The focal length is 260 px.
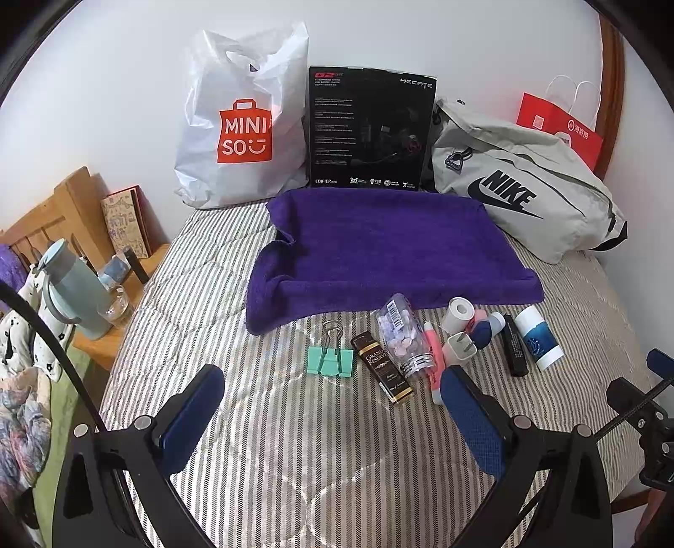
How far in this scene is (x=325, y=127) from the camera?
14.66 inches

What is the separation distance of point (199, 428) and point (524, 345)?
32.6cm

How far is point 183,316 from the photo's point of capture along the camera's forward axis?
274 millimetres

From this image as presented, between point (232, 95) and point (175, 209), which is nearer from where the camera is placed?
point (232, 95)

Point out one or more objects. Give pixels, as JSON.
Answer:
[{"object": "plain white wall", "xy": [380, 34]}, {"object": "glass", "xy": [116, 301]}, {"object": "low wooden bedside table", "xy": [100, 353]}, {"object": "pale blue flask", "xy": [71, 291]}]

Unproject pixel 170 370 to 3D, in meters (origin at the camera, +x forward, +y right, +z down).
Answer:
(0.228, -0.174, 0.084)

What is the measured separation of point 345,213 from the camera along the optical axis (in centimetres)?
39.2

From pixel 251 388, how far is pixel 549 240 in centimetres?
48.4

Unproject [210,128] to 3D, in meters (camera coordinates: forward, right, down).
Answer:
(0.313, -0.192, -0.257)

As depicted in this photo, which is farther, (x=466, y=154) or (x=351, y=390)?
(x=466, y=154)

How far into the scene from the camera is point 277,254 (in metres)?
0.285

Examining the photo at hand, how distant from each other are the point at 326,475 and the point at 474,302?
0.247 m

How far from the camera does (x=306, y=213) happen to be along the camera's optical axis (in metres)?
0.384

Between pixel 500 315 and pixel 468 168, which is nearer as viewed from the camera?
pixel 500 315

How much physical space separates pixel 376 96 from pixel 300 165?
0.605ft

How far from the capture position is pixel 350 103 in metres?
0.338

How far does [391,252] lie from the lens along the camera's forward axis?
1.107 ft

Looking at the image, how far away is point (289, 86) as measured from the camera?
11.49 inches
